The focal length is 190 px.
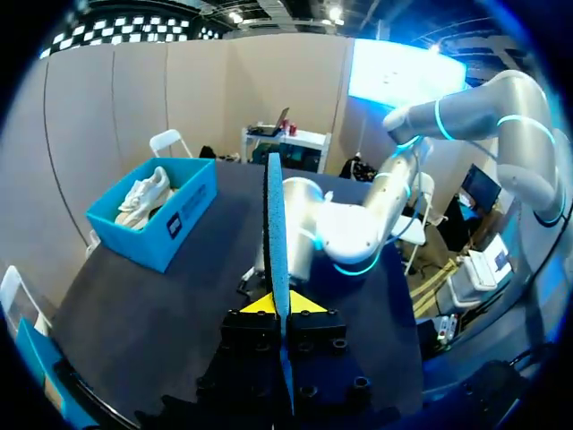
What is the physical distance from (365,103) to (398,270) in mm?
1807

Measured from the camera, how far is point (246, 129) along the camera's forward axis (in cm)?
157.6

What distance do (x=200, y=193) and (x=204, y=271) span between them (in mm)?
246

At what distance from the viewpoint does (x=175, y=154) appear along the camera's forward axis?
85.85 inches

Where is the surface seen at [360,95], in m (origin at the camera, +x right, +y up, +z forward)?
(0.706, 1.159, 1.393)

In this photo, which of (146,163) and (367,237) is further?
(146,163)

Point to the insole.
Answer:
[275, 215]

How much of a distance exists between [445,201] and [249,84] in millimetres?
2904

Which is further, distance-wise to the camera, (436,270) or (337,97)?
(337,97)

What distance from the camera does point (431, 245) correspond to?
1.706 meters

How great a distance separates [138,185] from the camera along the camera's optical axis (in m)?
0.484

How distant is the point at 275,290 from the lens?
9.6cm

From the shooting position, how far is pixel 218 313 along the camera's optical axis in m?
0.344

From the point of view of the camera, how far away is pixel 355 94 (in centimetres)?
142.3

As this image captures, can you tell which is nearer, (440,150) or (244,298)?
(244,298)

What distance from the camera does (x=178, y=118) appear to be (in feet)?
6.147

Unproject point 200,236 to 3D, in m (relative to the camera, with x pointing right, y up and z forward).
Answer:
(-0.244, -0.048, 0.506)

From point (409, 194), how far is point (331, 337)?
43.3cm
